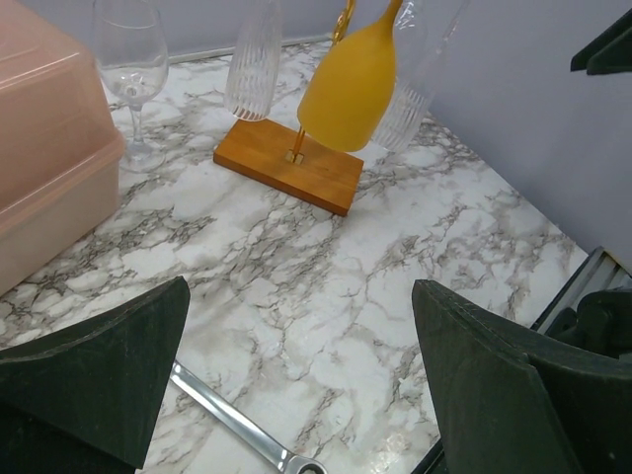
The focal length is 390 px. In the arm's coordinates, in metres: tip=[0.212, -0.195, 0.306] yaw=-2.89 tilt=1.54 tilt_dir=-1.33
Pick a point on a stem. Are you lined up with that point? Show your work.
Stem: pixel (136, 109)
Where the gripper would land if it went straight down: (223, 439)
Gap right in the image ≈ -0.166 m
Gap up in the image ≈ 0.345 m
Image right, in the arm's axes = (cos(yaw), sin(yaw)) = (cos(-2.89), sin(-2.89)) = (-0.969, -0.249)
Image up, in the arm's axes = (-sin(yaw), cos(yaw)) = (0.249, -0.969)
Move = gap right × image right + gap up × image up = -0.166 × (-0.969, -0.249) + 0.345 × (0.249, -0.969) = (0.247, -0.293) m
New position = tip + move = (0.212, -0.195) + (0.247, -0.293) = (0.459, -0.488) m
Distance to move = √(0.247² + (-0.293)²) = 0.383 m
Lined up (within 0.02 m)? 0.383 ≥ 0.02, so no
